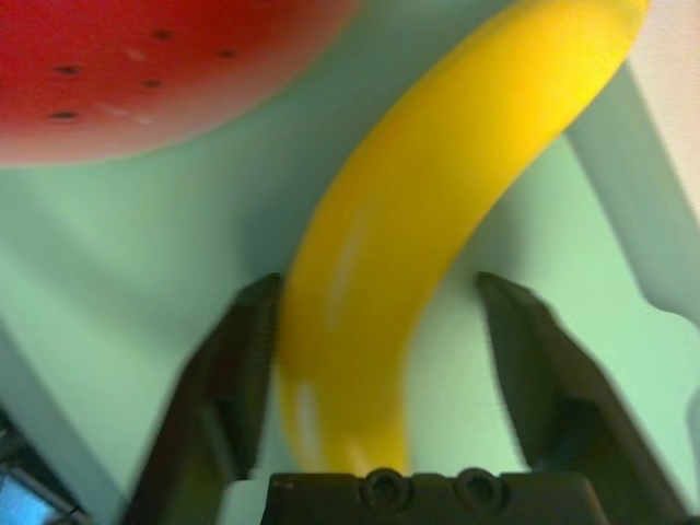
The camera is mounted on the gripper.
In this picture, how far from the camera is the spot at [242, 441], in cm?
8.6cm
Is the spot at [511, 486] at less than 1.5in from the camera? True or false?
False
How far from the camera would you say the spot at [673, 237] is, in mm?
127mm
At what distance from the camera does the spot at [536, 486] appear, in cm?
6.3cm
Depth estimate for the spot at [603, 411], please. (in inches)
3.1in
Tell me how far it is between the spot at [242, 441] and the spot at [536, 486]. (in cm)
5.4cm
